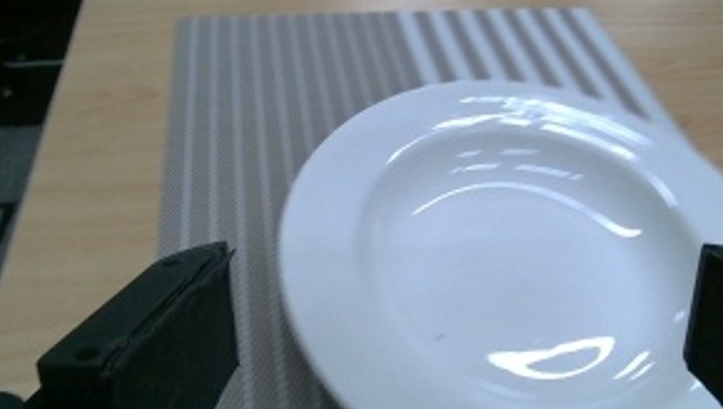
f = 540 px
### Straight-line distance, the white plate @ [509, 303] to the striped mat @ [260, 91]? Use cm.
20 cm

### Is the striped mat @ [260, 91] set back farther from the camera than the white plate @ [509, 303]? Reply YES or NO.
YES

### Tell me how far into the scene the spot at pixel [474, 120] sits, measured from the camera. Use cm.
27 cm

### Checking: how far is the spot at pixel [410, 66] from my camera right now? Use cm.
36 cm

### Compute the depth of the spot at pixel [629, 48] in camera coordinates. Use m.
0.38 m

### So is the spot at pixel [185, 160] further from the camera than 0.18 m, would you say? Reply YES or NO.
YES

